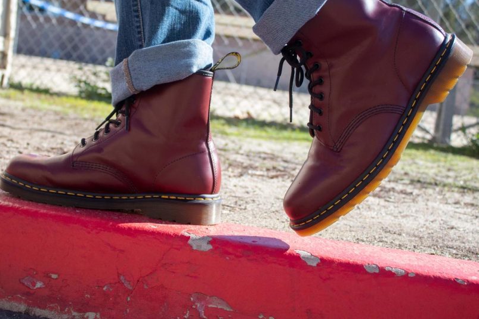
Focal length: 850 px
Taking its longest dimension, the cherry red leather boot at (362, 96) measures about 0.311 metres.
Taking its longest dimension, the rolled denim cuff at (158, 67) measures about 0.138 metres.
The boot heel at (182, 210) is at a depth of 1.122 metres.
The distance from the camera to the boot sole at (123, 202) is 1.142 metres.
